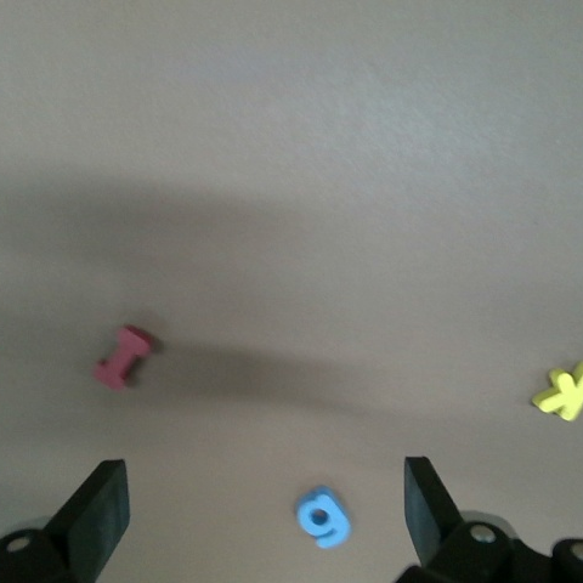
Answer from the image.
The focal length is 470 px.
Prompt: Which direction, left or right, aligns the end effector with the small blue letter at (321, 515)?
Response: I'm going with right.

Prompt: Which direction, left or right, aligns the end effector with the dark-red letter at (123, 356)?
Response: I'm going with left.

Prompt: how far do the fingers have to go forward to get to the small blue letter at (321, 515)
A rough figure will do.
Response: 9 centimetres forward.

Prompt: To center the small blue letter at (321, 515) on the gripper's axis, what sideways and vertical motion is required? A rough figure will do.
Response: Move the gripper 2 centimetres right and 8 centimetres down.

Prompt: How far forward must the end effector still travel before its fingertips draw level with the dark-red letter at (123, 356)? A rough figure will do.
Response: Still 7 centimetres.

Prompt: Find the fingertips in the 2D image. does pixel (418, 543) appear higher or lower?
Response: Pixel (418, 543) is lower in the 2D image.

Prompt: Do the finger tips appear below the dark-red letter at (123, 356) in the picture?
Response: Yes.

